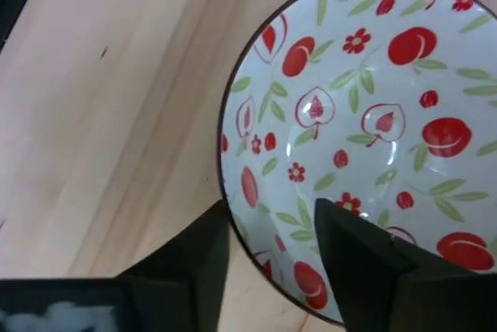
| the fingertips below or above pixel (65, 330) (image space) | Above. |
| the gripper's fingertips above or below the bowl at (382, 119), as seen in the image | Below. |
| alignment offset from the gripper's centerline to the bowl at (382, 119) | 5.3cm right / 2.5cm up. |
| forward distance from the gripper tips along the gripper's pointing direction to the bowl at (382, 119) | 4.8cm. |
